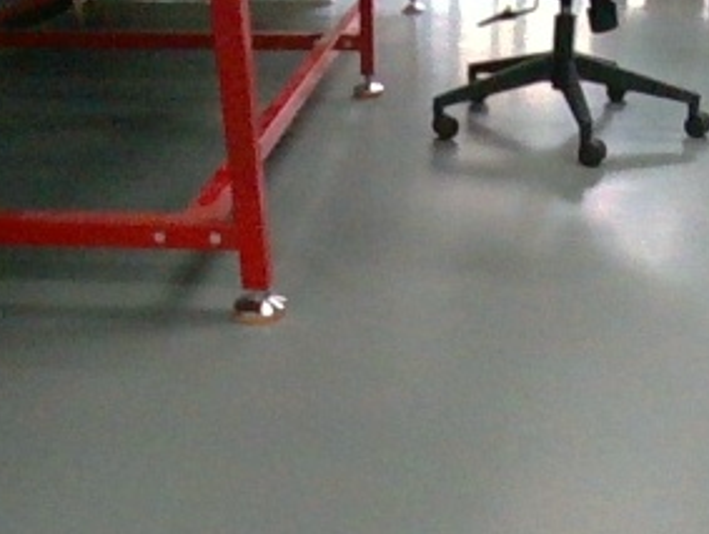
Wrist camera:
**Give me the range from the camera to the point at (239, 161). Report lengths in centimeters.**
141.6

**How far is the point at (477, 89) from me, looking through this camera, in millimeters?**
2362

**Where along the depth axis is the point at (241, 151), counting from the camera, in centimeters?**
141.0

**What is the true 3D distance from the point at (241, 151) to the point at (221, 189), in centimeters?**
24.7

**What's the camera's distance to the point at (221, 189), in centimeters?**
164.8

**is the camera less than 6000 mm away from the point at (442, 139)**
Yes.

